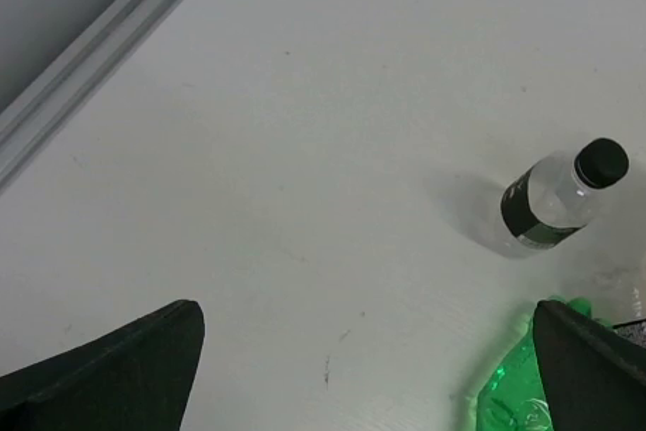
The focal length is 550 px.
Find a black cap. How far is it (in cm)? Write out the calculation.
Location: (602, 163)
Edges: (584, 181), (619, 146)
Size in the image = √((619 - 584)² + (181 - 146)²) = 49 px
Real size ≈ 3.2 cm
Distance from the camera = focal length × real size / size in the image = 550 × 3.2 / 49 = 35.9 cm
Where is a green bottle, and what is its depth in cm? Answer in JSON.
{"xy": [515, 428], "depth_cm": 38.1}
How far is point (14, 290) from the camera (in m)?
0.364
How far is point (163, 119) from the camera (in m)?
0.433
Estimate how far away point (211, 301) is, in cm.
39.5
